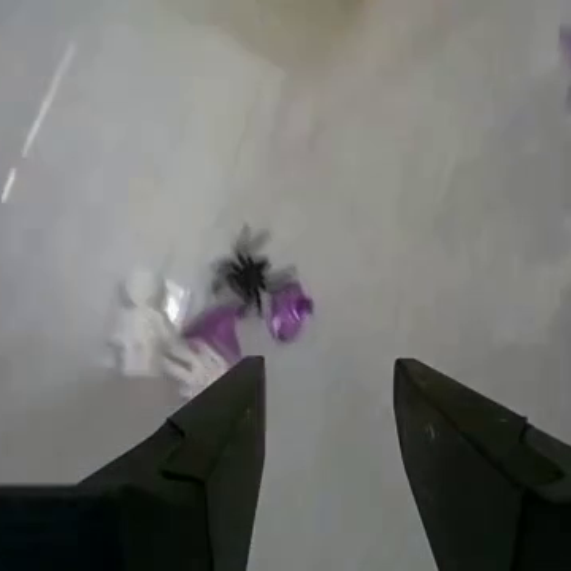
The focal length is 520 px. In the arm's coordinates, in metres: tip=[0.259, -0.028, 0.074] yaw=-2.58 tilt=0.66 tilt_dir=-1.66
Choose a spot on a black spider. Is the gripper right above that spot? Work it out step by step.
Black spider: pixel (243, 275)
Where the gripper would land: (217, 379)
Error right in the image ≈ 0.008 m
Error up in the image ≈ 0.037 m
Image right, in the arm's axes = (cos(yaw), sin(yaw)) = (cos(-2.58), sin(-2.58)) = (-0.846, -0.533)
Image up, in the arm's axes = (-sin(yaw), cos(yaw)) = (0.533, -0.846)
Move = error right * image right + error up * image up = 0.008 * (-0.846, -0.533) + 0.037 * (0.533, -0.846) = (0.013, -0.036) m
Goal = tip + move = (0.259, -0.028) + (0.013, -0.036) = (0.272, -0.064) m
Distance to move = sqrt(0.013^2 + (-0.036)^2) = 0.038 m
Lined up (within 0.02 m)? 0.038 >= 0.02, so no
